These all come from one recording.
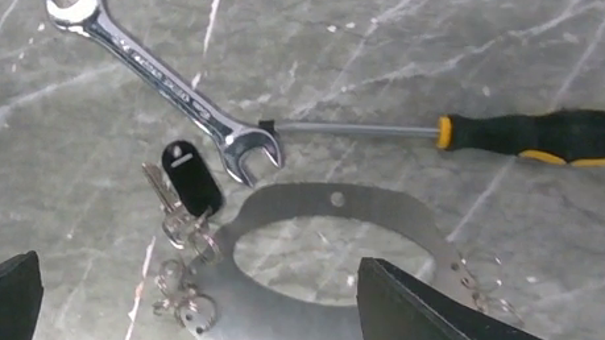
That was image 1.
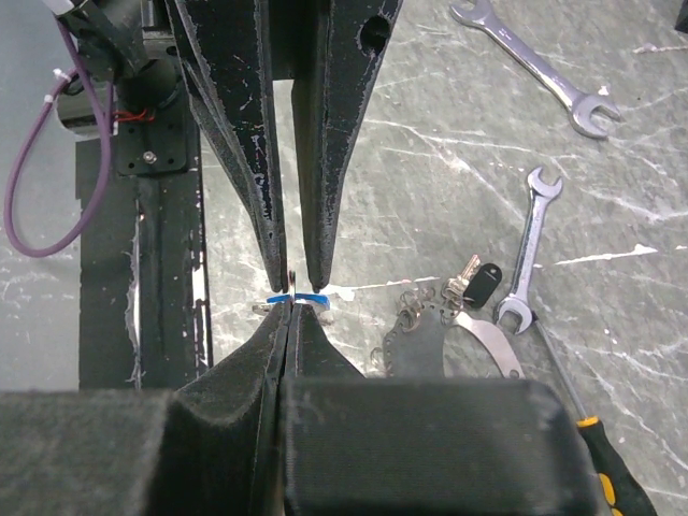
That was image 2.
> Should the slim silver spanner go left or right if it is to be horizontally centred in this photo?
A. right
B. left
B
